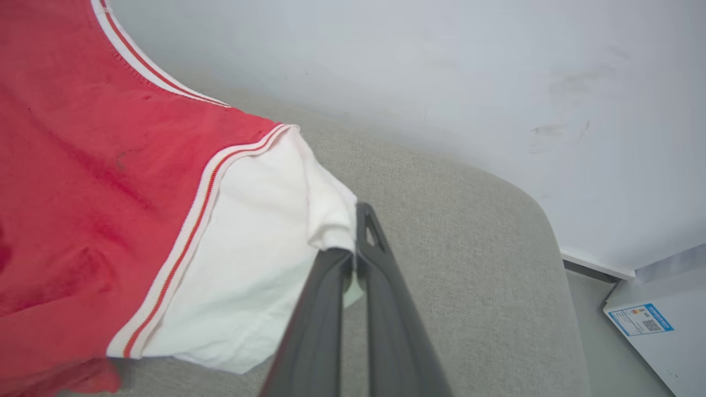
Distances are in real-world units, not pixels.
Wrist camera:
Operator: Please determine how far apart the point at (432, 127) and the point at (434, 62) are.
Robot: 123 mm.
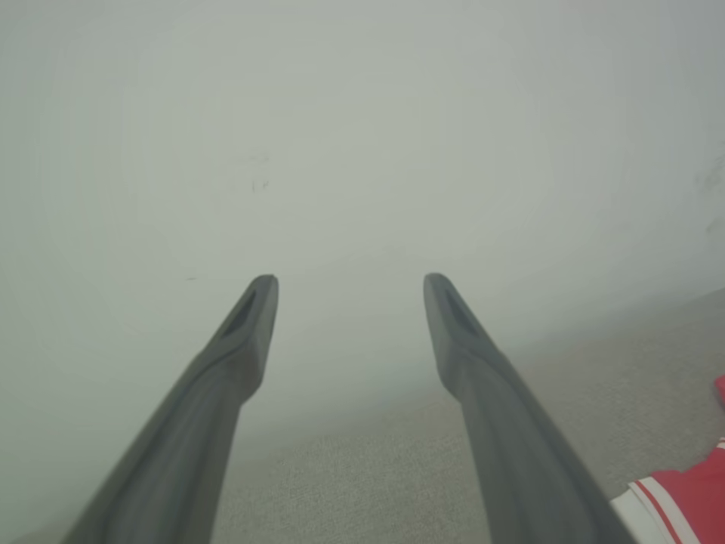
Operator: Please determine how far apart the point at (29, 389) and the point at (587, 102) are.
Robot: 823 mm.
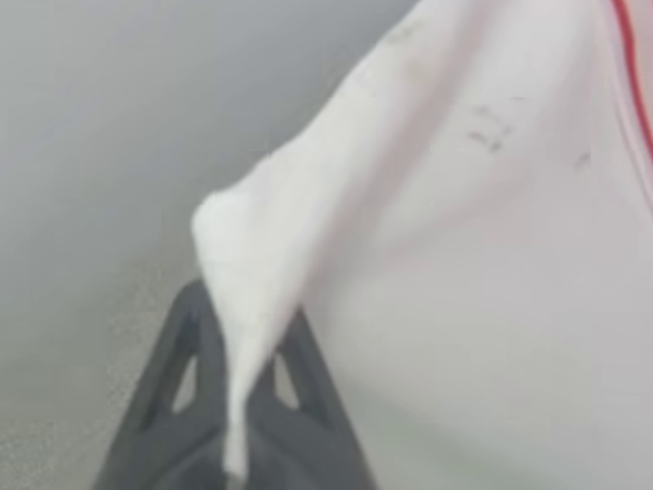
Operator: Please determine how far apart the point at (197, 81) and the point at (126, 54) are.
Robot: 46 mm.
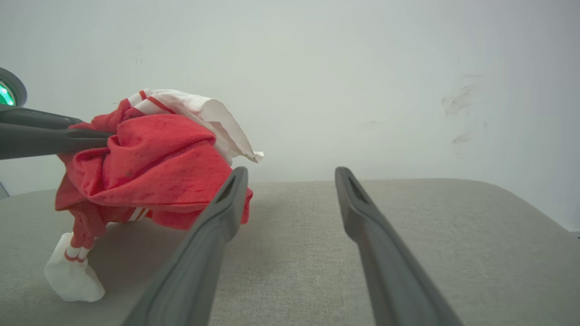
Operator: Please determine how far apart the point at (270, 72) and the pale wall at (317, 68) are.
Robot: 104 mm.
